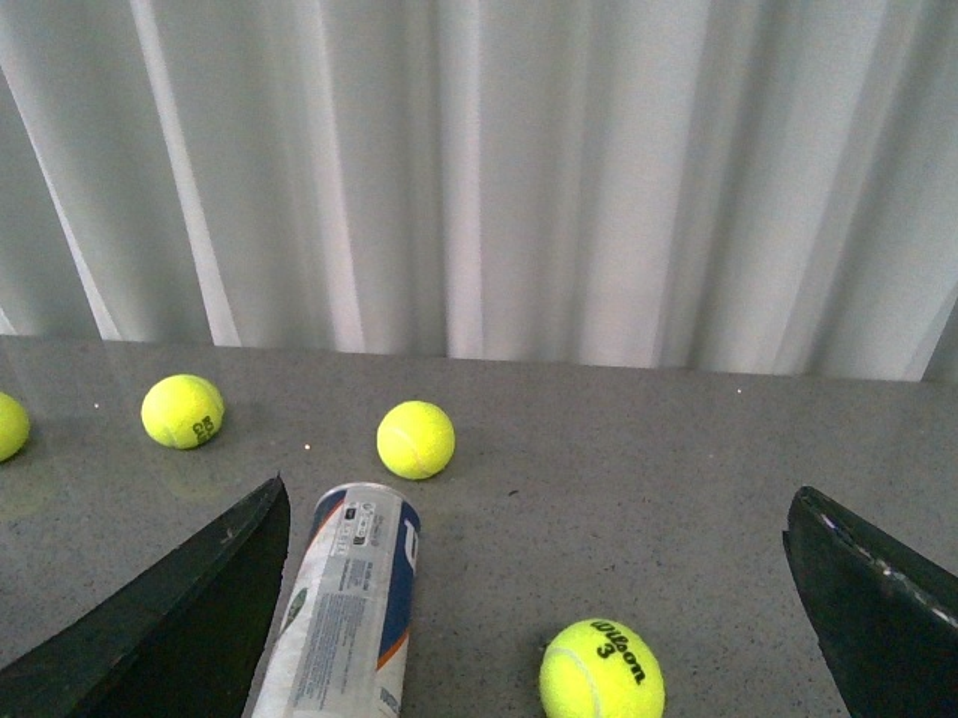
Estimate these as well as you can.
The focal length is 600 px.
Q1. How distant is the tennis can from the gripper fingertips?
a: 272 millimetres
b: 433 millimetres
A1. a

